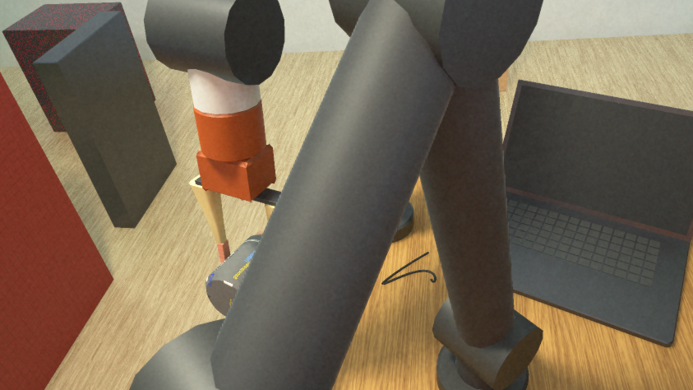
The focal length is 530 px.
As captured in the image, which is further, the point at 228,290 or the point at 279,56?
the point at 228,290

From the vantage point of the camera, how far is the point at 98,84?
87.44 inches

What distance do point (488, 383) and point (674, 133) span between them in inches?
21.87

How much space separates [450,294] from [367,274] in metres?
0.311

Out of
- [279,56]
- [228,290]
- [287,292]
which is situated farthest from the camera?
[228,290]

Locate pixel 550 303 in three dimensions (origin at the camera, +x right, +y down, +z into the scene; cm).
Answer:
(32.2, 17.1, 83.5)

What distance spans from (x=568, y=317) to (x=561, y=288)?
4.9 cm

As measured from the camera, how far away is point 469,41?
30.5 cm

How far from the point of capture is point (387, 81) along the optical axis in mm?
294

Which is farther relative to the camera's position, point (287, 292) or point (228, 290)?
point (228, 290)

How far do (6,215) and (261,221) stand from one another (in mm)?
1037

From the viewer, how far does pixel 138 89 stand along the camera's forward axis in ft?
8.251

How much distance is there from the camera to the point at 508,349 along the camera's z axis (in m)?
0.619

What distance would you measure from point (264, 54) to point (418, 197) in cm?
63.2

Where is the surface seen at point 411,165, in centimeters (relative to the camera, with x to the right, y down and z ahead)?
(3.7, -1.7, 30.3)

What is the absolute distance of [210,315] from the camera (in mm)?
2087

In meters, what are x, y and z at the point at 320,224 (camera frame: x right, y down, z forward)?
(-0.014, 0.016, 0.283)

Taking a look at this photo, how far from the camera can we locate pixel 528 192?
3.355ft

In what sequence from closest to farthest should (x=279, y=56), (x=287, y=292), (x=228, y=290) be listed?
(x=287, y=292) → (x=279, y=56) → (x=228, y=290)

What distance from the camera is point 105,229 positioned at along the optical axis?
8.327ft

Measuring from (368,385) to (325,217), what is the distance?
1.799ft

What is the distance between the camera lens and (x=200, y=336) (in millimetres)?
303
